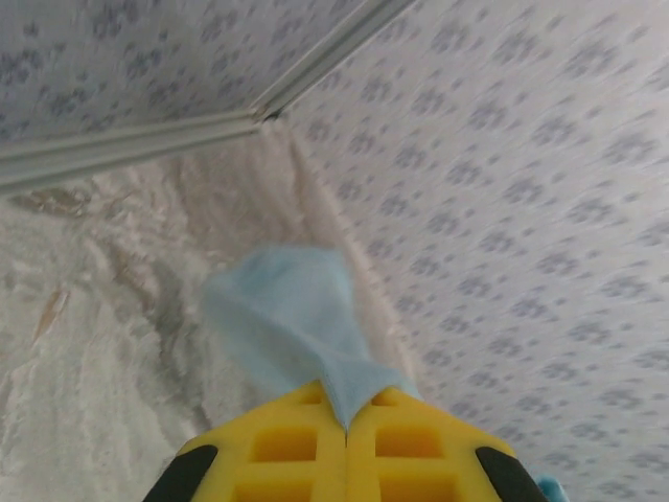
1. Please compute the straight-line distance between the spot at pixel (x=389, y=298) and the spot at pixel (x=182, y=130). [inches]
approx. 17.5 in
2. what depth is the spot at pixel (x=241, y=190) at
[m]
approx. 0.588 m
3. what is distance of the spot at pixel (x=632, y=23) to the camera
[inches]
approx. 17.6 in
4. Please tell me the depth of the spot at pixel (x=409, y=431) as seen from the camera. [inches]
approx. 2.8 in
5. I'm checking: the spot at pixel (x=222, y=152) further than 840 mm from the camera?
no
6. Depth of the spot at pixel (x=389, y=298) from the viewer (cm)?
approx. 75.9 cm
